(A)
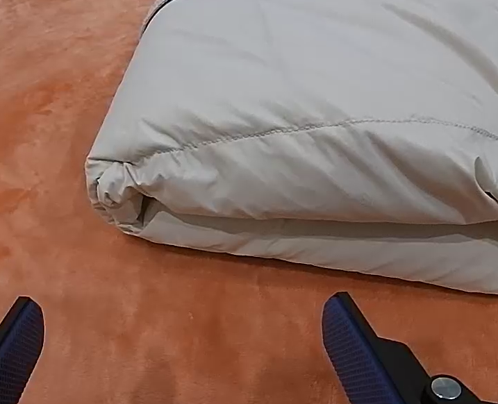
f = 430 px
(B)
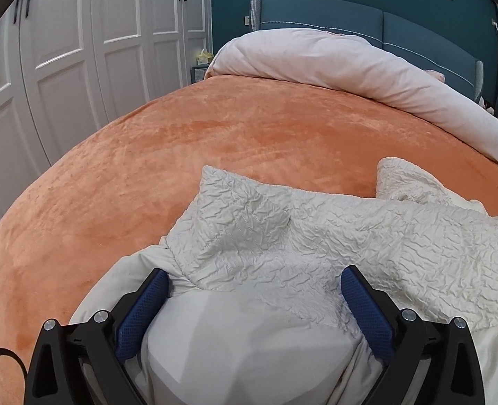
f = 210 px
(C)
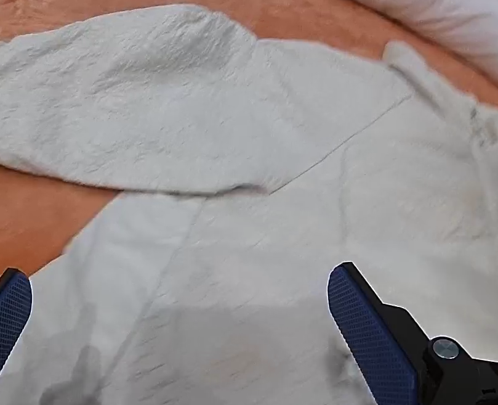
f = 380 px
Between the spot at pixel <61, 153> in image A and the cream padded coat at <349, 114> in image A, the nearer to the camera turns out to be the cream padded coat at <349, 114> in image A.
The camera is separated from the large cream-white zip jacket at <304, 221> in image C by 0.249 metres.
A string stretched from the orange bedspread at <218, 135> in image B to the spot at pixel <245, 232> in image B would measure 0.221 metres.
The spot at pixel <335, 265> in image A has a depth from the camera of 0.211 metres.
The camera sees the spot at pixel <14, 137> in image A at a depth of 0.293 metres.
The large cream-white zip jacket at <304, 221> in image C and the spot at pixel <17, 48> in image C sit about 0.284 metres from each other.
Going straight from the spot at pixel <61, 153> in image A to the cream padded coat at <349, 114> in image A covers 0.212 metres.
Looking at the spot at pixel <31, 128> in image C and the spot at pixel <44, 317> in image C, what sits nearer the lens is the spot at pixel <44, 317> in image C.
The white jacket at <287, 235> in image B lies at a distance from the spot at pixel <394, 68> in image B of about 0.758 metres.
